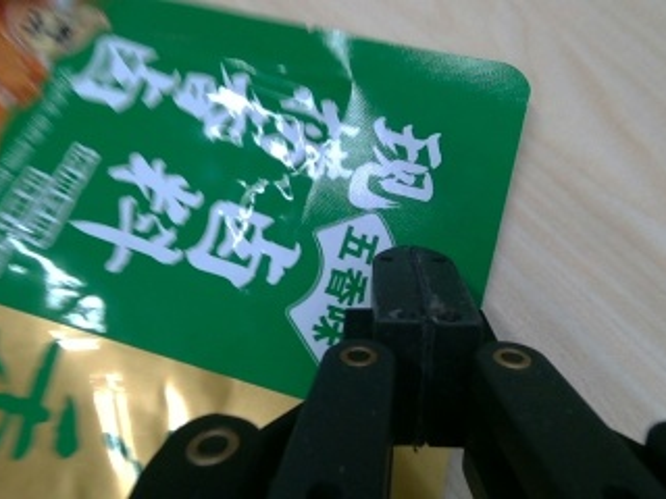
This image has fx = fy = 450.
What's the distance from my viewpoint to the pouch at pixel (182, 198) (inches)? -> 4.7 inches
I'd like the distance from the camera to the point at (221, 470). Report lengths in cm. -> 5.3 centimetres
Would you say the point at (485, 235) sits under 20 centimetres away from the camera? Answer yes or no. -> yes
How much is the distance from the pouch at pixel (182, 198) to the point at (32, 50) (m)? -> 0.065 metres
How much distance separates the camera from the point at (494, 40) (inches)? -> 5.7 inches
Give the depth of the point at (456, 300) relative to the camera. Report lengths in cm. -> 7.7 centimetres
